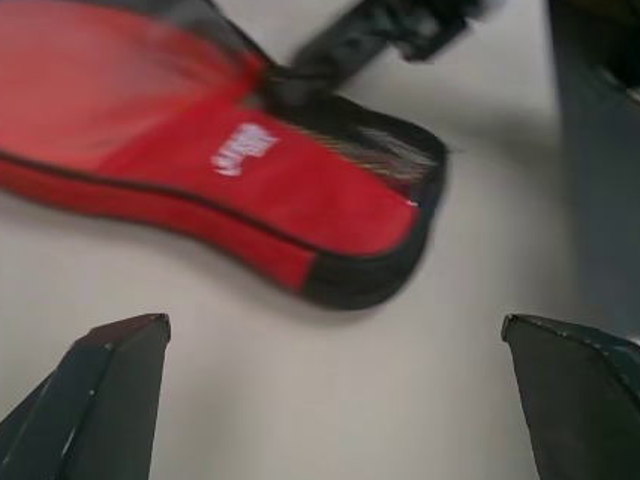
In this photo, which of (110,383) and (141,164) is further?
(141,164)

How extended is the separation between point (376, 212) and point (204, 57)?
0.11 m

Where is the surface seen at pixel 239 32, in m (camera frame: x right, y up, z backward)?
(-0.039, 0.101, -0.291)

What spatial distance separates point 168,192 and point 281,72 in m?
0.09

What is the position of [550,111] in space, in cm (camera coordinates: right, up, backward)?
(14.0, 7.7, -36.8)

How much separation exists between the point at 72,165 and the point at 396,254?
0.12 metres

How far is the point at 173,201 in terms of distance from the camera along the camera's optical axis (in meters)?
0.21

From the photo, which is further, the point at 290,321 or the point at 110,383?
the point at 290,321

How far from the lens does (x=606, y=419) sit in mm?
72

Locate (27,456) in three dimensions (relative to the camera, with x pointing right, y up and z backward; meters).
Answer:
(-0.030, -0.023, -0.058)

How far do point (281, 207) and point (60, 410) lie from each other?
0.16 metres

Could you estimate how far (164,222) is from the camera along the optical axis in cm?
21.5

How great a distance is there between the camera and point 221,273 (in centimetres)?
22.0

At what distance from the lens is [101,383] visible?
0.07 meters

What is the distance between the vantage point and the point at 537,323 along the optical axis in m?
0.10

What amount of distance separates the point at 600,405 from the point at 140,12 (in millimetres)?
269

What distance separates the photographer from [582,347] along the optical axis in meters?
0.08

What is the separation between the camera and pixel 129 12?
27.6 cm

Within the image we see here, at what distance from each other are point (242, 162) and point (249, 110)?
0.123 ft

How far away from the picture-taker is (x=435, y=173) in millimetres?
273

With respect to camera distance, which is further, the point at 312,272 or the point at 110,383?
the point at 312,272
